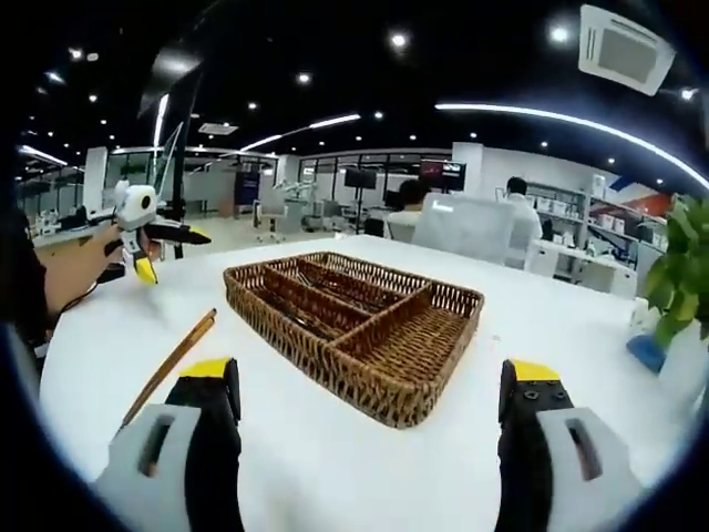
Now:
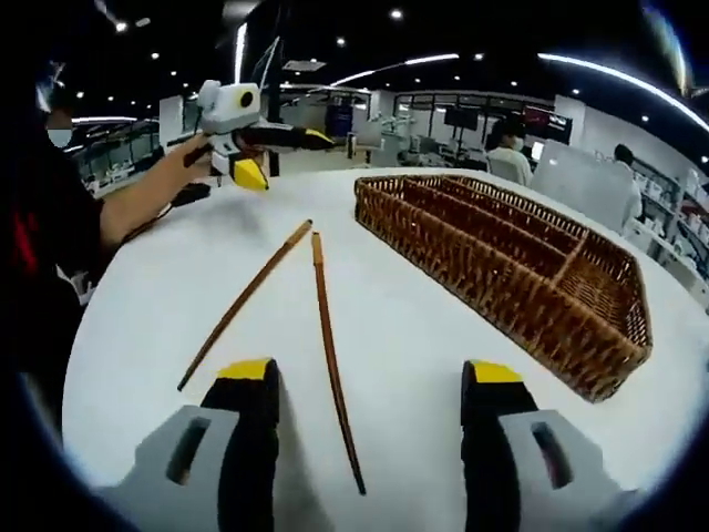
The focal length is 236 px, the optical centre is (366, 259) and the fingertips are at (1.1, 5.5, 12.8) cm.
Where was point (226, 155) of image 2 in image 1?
[131, 253]
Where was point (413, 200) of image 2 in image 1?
[271, 282]
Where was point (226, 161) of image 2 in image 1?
[131, 258]
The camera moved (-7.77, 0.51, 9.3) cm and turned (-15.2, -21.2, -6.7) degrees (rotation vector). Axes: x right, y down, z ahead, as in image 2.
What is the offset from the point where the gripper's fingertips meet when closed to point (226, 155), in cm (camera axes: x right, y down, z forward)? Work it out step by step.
Same point in image 1: (131, 253)
Lens distortion: too large to triangulate
Depth: about 21.3 cm
Right of the camera: about -15.8 cm
Down from the camera: about -11.7 cm
Offset = (right, down, depth) - fingertips = (-15.8, -11.7, 21.3) - (1.1, 5.5, 12.8) = (-16.9, -17.2, 8.5) cm
Is that point where the fingertips would close? no
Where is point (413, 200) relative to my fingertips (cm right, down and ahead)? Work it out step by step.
Same point in image 1: (271, 282)
Lens distortion: too large to triangulate
Depth: about 32.0 cm
Right of the camera: about 6.7 cm
Down from the camera: about -8.3 cm
Offset = (right, down, depth) - fingertips = (6.7, -8.3, 32.0) - (1.1, 5.5, 12.8) = (5.6, -13.8, 19.2) cm
Is that point where the fingertips would close? no
